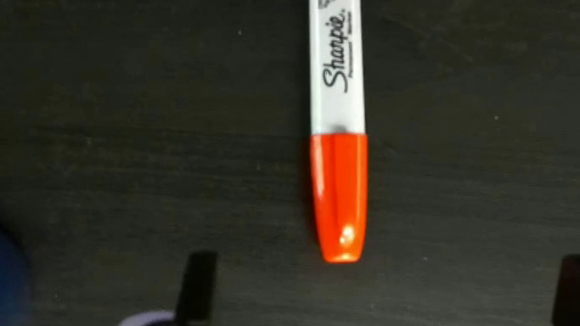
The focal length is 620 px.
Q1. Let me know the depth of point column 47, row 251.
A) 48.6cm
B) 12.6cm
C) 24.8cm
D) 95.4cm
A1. C

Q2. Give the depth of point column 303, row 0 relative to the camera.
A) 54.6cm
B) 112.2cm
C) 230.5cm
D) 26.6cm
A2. D

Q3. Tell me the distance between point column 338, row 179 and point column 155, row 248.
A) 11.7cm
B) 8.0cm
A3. B

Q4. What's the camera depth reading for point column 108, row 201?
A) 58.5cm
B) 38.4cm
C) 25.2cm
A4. C

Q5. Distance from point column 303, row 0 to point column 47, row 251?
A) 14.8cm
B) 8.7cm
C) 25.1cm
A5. A

